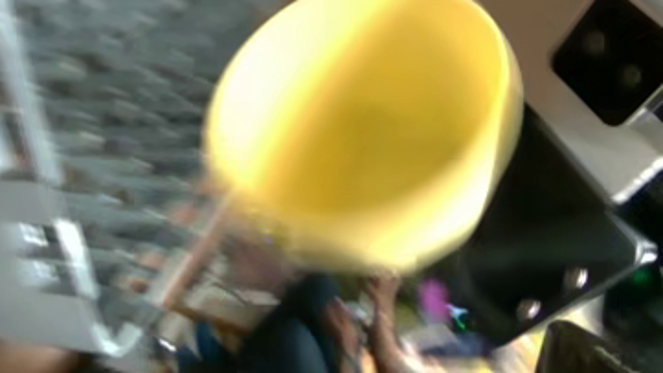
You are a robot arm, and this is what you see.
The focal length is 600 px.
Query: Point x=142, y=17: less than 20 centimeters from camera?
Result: no
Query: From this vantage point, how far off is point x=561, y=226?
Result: 21.9 centimeters
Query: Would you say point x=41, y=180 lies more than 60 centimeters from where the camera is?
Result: no
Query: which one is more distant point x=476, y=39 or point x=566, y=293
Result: point x=566, y=293
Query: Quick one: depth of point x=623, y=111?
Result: 23.4 centimeters
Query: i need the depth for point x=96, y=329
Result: 42.2 centimeters
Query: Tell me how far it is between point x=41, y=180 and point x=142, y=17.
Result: 23.7 centimeters
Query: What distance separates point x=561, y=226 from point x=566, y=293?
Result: 2.4 centimeters
